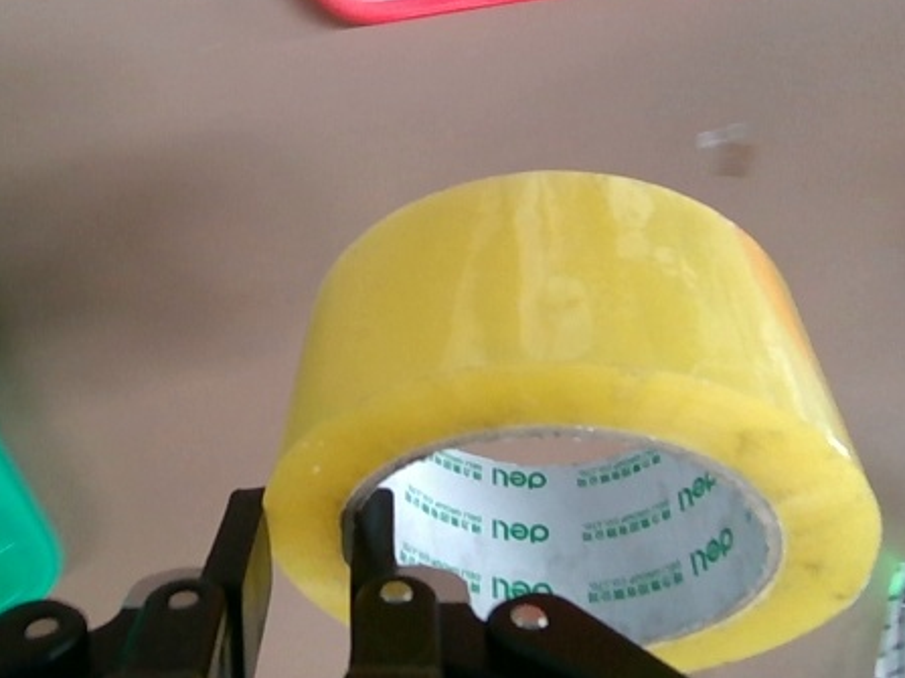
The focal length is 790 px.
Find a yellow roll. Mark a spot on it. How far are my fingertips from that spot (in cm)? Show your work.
Where the fingertips would meet: at (311, 534), depth ≈ 16.4 cm
Yellow roll: at (594, 318), depth ≈ 12.0 cm
Ahead = object depth - fingertip depth = 12.0 - 16.4 = -4.4 cm
Right of the fingertips ≈ 4.6 cm
Down from the fingertips ≈ -5.0 cm
Straight-line distance = sqrt(ahead^2 + right^2 + down^2) = sqrt((-4.4)^2 + 4.6^2 + (-5.0)^2) = 8.1 cm
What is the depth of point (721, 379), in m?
0.115
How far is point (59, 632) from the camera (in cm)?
10.8
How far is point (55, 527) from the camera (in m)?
0.445
